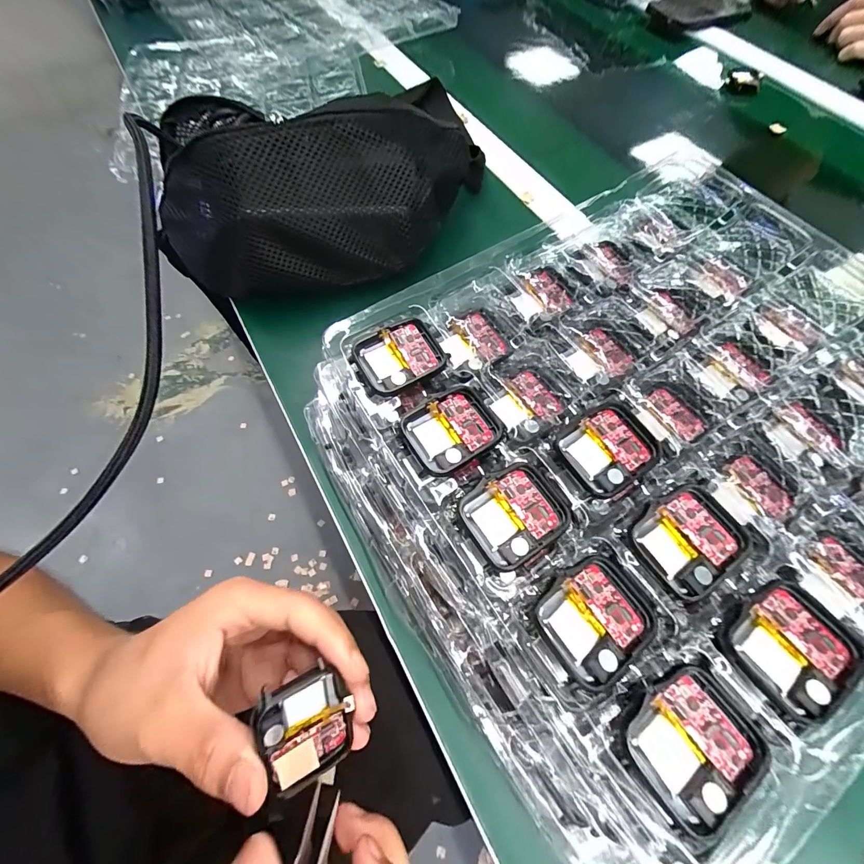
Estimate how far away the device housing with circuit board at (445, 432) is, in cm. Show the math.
Edge pixels: (417, 458), (488, 409)
Real size ≈ 4.2 cm
Size in pixels = sqrt((488 - 417)^2 + (458 - 409)^2) = 86 px
Focal length ≈ 390 px
Depth = focal length * real size / size in pixels = 390 * 4.2 / 86 = 19.0 cm
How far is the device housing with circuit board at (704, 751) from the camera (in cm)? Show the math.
Edge pixels: (646, 694), (737, 805)
Real size ≈ 5.0 cm
Size in pixels = sqrt((737 - 646)^2 + (805 - 694)^2) = 144 px
Depth = focal length * real size / size in pixels = 390 * 5.0 / 144 = 13.5 cm
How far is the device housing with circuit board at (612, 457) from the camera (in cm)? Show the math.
Edge pixels: (577, 476), (637, 423)
Real size ≈ 3.9 cm
Size in pixels = sqrt((637 - 577)^2 + (476 - 423)^2) = 80 px
Depth = focal length * real size / size in pixels = 390 * 3.9 / 80 = 19.0 cm
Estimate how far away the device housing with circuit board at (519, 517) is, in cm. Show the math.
Edge pixels: (477, 486), (531, 558)
Real size ≈ 4.0 cm
Size in pixels = sqrt((531 - 477)^2 + (558 - 486)^2) = 90 px
Depth = focal length * real size / size in pixels = 390 * 4.0 / 90 = 17.3 cm
